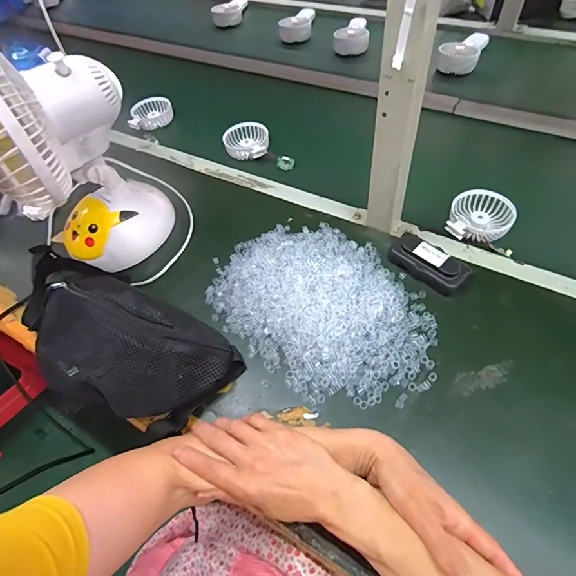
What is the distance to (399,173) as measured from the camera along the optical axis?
488 mm

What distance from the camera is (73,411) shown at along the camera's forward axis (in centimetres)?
118.7

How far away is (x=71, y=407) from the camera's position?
1.19 m

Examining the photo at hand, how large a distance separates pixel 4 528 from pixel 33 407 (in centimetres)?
109.0

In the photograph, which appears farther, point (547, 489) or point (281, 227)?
point (281, 227)

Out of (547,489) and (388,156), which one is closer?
(547,489)

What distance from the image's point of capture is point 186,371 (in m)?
0.44

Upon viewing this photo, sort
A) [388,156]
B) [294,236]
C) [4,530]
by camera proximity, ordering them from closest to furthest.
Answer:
[4,530] < [388,156] < [294,236]

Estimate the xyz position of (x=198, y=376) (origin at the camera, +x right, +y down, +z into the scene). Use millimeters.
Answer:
(-104, 102, 440)

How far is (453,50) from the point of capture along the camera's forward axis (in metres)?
0.85

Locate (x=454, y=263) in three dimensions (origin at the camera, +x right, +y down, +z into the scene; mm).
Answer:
(217, -32, 497)

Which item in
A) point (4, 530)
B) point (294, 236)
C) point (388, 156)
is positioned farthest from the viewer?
point (294, 236)

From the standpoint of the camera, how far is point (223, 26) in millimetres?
1128

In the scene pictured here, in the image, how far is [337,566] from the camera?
36.1 centimetres

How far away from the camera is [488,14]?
38.64 inches

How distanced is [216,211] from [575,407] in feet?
1.82

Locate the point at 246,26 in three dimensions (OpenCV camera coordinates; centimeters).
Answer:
(-12.6, -79.4, 115.8)

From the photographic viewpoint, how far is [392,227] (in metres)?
0.57

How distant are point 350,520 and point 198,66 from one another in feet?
3.74

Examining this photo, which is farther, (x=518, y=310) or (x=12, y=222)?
(x=12, y=222)

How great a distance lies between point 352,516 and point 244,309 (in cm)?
27.7

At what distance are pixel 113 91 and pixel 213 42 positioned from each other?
84.0 centimetres

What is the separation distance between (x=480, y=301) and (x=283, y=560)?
1.257ft
